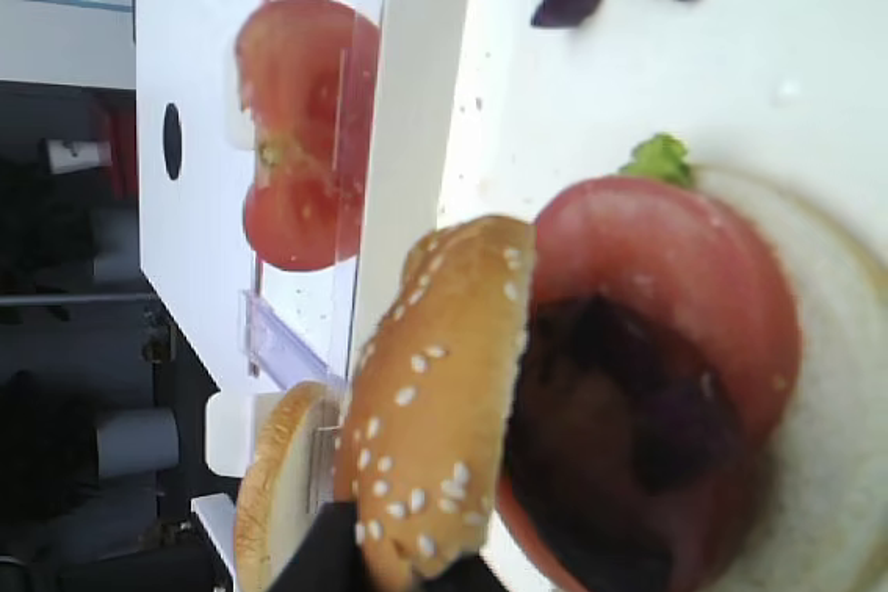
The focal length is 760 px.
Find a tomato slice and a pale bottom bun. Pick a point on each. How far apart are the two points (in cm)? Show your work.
Tomato slice: at (309, 54), depth ≈ 25.3 cm
Pale bottom bun: at (273, 520), depth ≈ 26.4 cm
Gap across the image ≈ 15.7 cm
Depth gap = 26.4 − 25.3 = 1.1 cm
Straight-line distance = √(gap across the image² + depth gap²) = √(15.7² + 1.1²) = 15.7 cm
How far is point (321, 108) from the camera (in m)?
0.263
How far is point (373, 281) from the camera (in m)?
0.262
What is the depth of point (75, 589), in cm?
42.6
